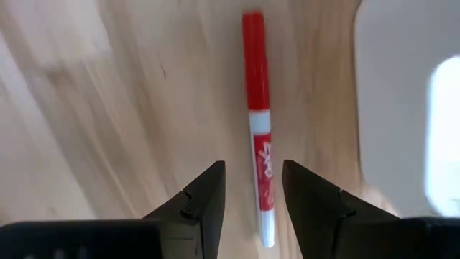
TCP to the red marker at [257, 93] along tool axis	1.8 cm
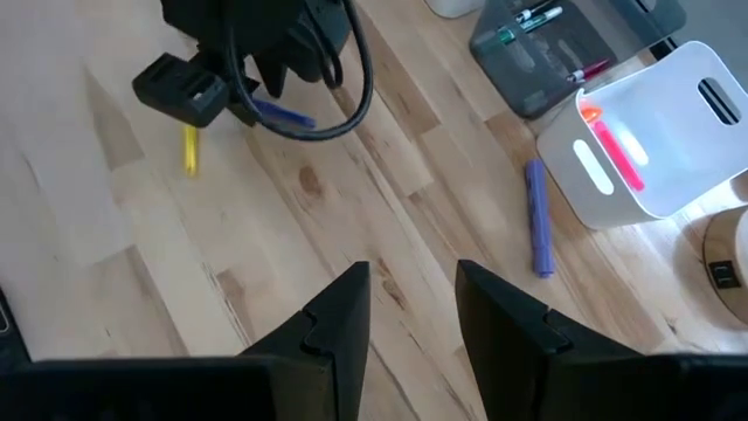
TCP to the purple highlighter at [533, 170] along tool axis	28.9 cm
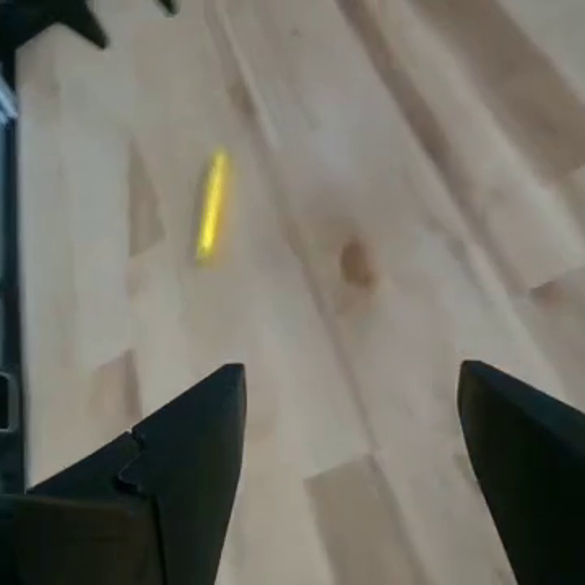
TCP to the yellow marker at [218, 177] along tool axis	27.6 cm
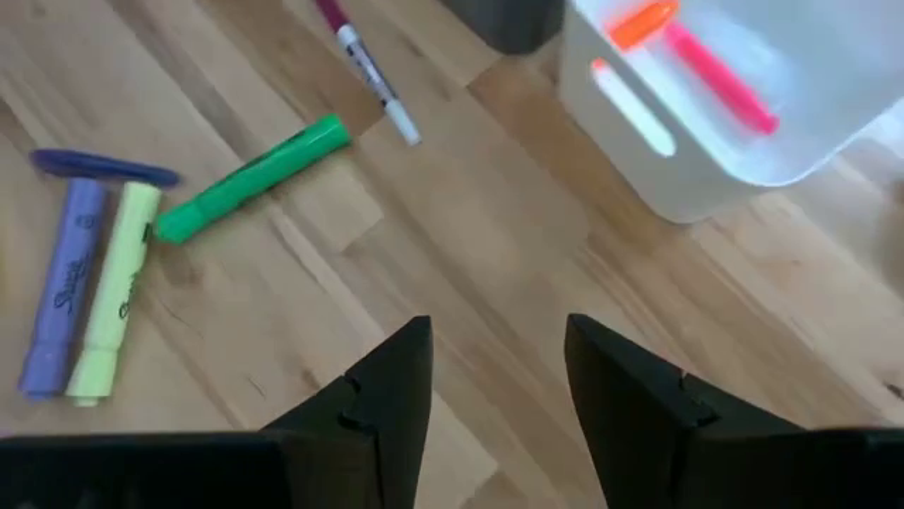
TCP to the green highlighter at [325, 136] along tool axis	17.6 cm
